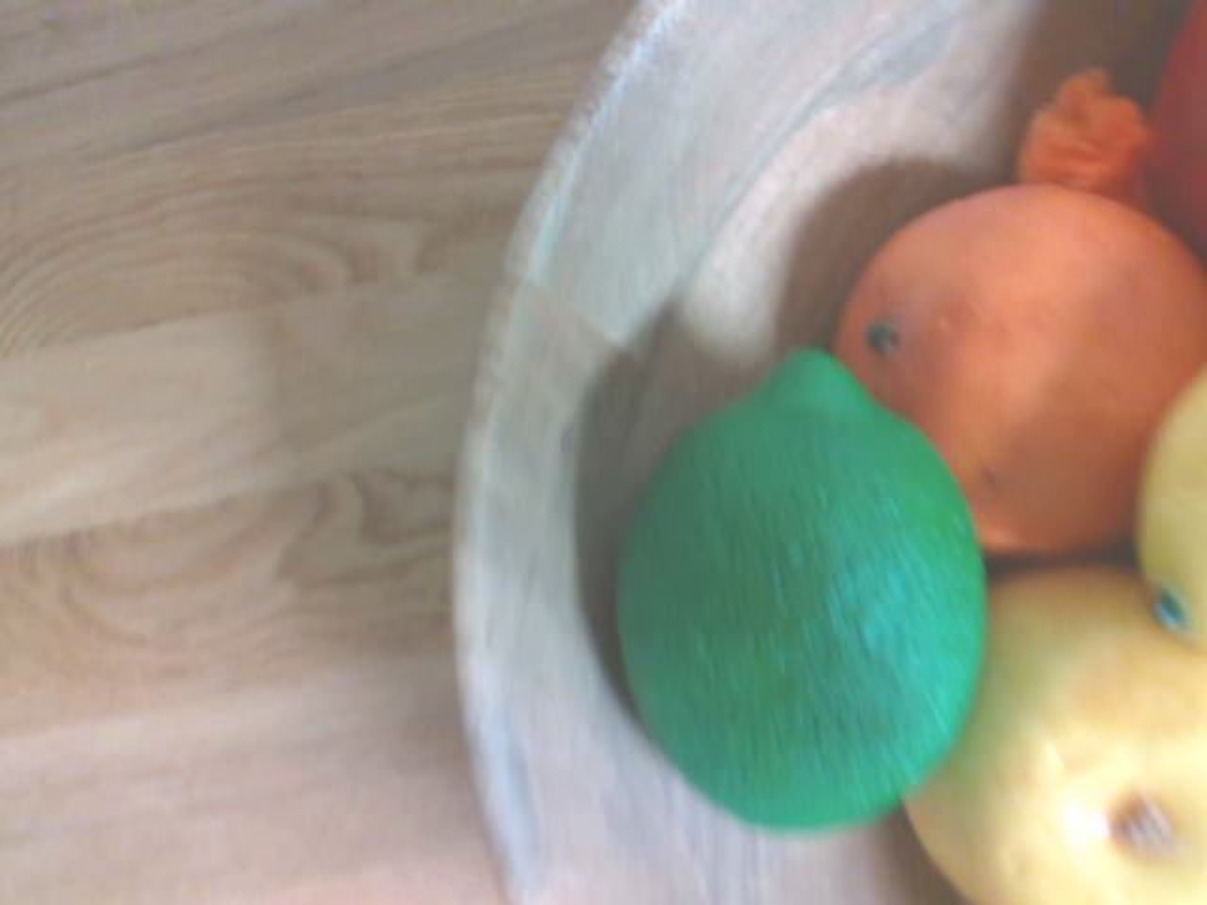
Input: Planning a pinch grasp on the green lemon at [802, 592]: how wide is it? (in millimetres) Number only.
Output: 71
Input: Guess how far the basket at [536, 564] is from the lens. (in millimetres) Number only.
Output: 203
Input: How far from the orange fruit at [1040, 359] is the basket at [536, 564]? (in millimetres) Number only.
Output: 100
